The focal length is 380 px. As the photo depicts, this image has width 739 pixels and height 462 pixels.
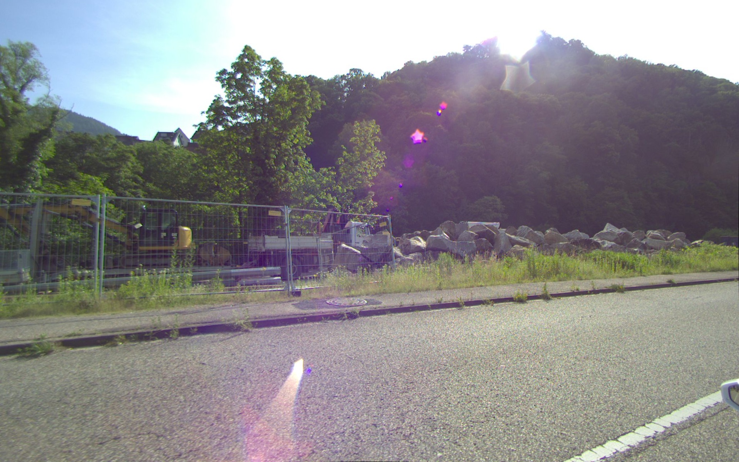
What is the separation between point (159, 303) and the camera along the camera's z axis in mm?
6814

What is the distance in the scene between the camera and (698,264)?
1620 centimetres

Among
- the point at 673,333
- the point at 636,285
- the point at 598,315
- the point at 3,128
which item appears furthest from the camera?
the point at 3,128

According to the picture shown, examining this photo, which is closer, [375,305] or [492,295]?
[375,305]

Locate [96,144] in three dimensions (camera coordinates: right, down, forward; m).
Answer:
(-39.83, -12.40, 54.62)

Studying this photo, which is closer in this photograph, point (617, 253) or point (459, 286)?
point (459, 286)

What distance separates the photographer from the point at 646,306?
816 cm

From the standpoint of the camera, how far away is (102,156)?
5157 centimetres

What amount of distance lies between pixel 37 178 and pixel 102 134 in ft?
134

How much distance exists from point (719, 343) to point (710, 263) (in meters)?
14.9

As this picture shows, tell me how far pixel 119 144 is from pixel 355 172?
4540 centimetres

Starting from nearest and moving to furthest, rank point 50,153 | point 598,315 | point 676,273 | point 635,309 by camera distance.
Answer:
point 598,315 → point 635,309 → point 676,273 → point 50,153

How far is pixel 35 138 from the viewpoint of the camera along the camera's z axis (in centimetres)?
1959

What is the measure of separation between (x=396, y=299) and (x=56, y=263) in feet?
53.5

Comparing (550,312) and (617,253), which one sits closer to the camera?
(550,312)

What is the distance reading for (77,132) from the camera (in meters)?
52.6

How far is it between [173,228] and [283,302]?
12445 mm

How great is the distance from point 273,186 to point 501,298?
2098 cm

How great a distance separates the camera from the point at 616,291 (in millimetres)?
9814

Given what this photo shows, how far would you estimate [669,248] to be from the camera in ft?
69.1

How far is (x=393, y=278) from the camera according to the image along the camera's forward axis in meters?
9.67

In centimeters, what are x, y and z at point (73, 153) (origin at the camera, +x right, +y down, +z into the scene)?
(-4147, -1071, 5254)

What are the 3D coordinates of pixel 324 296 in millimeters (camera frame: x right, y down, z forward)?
(-983, 1226, 7724)
